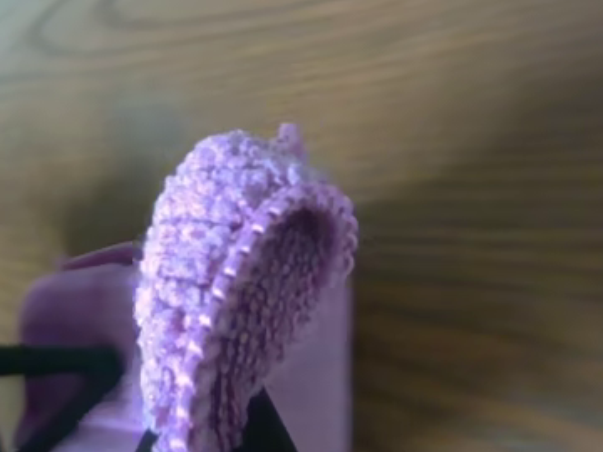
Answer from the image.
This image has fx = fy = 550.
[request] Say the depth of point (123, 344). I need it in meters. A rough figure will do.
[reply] 0.23 m, roughly.
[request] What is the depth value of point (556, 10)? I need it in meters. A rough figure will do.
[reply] Roughly 0.20 m.
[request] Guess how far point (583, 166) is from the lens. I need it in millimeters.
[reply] The depth is 183 mm.
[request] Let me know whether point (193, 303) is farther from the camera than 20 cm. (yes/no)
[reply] No
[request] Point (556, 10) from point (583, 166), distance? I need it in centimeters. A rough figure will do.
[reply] roughly 6 cm
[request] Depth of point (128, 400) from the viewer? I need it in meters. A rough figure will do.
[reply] Depth: 0.23 m.
